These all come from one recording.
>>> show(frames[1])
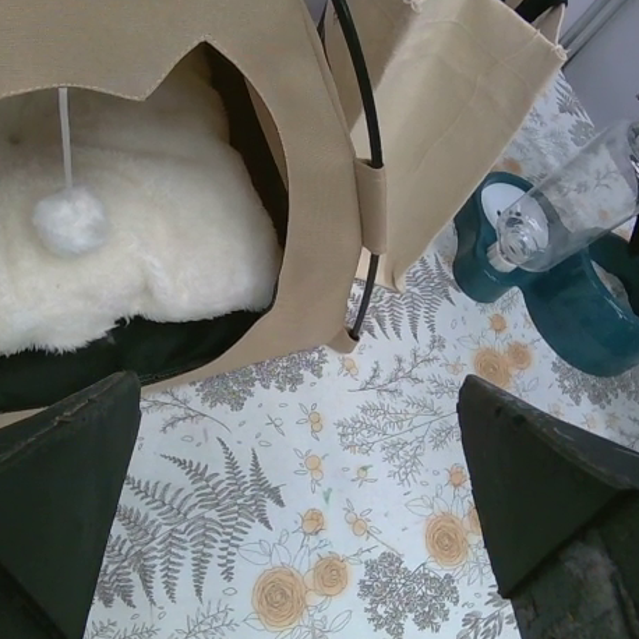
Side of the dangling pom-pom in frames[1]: left.
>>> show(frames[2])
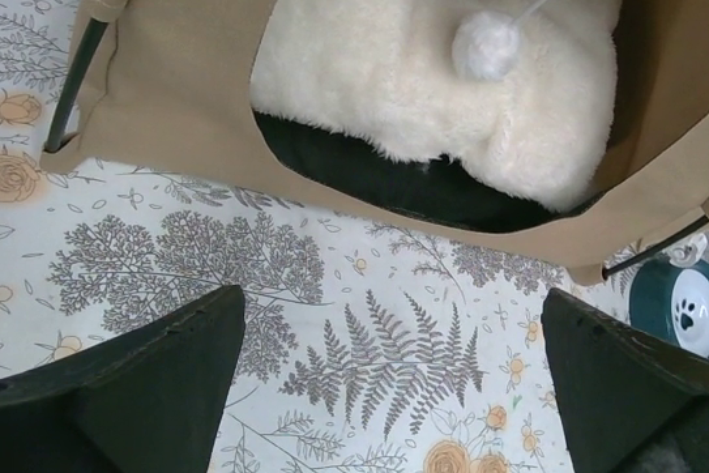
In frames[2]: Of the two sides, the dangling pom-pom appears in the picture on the right.
